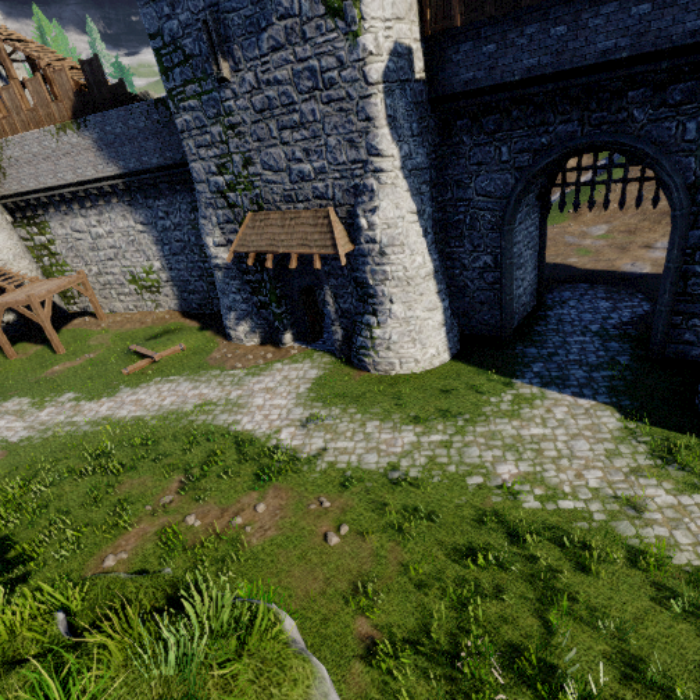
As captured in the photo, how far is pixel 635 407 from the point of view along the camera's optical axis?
1224 centimetres

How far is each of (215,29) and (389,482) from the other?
50.2 ft

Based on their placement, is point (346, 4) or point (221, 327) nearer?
point (346, 4)

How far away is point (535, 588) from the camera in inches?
313

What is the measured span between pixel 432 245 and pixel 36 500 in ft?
48.9

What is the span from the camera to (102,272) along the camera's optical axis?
90.7ft

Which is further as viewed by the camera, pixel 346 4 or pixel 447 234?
pixel 447 234

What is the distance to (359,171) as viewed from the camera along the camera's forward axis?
47.7 ft

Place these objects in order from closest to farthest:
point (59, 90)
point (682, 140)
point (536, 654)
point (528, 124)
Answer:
point (536, 654)
point (682, 140)
point (528, 124)
point (59, 90)

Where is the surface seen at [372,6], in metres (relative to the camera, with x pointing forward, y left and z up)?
(12.49, -0.63, 8.93)

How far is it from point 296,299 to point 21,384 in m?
14.0

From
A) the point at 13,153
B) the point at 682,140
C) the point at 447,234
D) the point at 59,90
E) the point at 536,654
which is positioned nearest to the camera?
the point at 536,654

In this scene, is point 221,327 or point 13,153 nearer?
point 221,327

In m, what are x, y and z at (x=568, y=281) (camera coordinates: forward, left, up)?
(22.16, -10.90, 3.31)

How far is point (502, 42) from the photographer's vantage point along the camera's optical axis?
43.5 feet

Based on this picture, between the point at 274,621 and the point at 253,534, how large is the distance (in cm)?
575

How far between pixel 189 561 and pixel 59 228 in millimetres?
24784

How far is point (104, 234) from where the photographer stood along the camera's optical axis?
26.1 m

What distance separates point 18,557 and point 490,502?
11.9 meters

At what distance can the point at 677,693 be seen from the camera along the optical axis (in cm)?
608

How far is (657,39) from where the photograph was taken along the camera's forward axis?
36.9 ft

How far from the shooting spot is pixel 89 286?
2646 centimetres

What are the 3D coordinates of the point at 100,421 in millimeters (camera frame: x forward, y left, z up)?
(17014, 9470, -2806)
